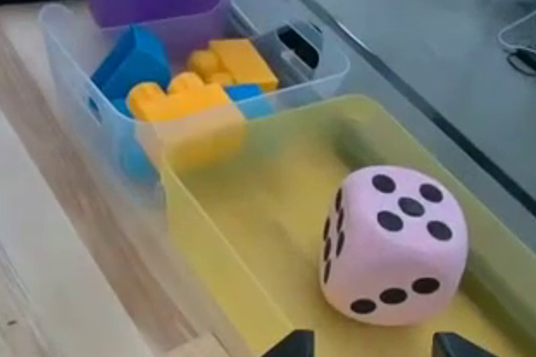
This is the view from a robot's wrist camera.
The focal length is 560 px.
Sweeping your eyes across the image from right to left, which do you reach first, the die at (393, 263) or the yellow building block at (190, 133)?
The die.

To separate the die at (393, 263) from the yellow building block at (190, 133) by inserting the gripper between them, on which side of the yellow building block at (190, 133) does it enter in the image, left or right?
Right.

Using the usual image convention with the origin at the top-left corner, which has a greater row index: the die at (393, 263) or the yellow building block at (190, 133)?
The die.

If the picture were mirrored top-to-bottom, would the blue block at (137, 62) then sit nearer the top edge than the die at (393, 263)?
No.

